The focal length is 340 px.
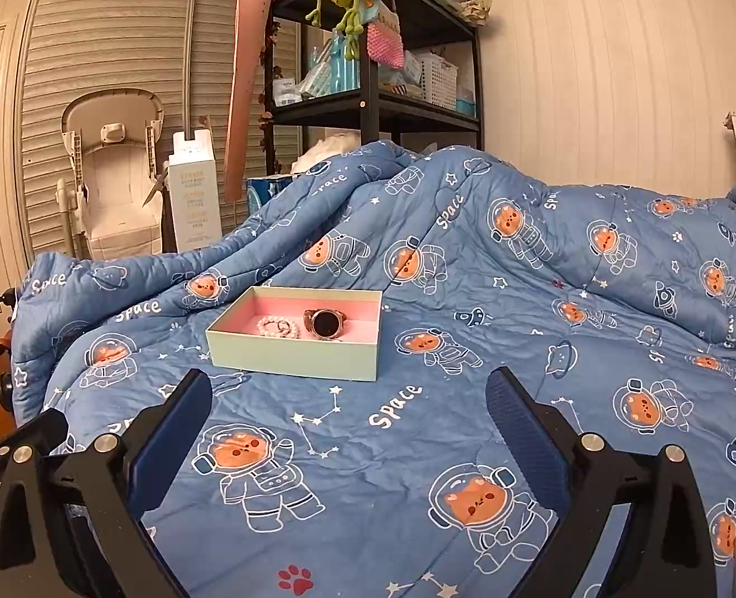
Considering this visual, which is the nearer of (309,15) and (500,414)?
(500,414)

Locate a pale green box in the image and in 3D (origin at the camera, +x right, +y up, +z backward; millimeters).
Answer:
(293, 355), at (-80, -62, -364)

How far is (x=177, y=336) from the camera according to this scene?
419 mm

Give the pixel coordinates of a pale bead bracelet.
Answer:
(276, 327)

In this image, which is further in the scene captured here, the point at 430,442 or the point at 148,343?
the point at 148,343

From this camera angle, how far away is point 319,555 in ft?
0.57

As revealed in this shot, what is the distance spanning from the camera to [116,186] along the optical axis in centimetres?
113.8

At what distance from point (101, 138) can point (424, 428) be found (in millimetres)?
1528

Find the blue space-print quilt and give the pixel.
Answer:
(460,402)

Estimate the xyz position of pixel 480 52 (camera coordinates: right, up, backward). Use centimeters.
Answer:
(53.3, 109.1, -119.2)

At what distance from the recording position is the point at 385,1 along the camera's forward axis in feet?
2.50

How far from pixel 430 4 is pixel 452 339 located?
1.17 m

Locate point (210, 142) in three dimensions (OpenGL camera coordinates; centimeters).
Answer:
(-36.7, 36.1, -68.1)

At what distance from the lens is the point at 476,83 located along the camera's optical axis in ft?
4.09

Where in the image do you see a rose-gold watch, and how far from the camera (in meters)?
(325, 324), 0.451 meters

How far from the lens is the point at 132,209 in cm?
117.1

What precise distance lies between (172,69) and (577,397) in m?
1.88

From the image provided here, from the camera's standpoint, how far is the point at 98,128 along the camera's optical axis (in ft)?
3.11

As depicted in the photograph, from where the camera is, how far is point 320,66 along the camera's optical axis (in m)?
0.93

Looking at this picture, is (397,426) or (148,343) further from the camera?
(148,343)

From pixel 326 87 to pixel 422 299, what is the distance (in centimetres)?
81.6
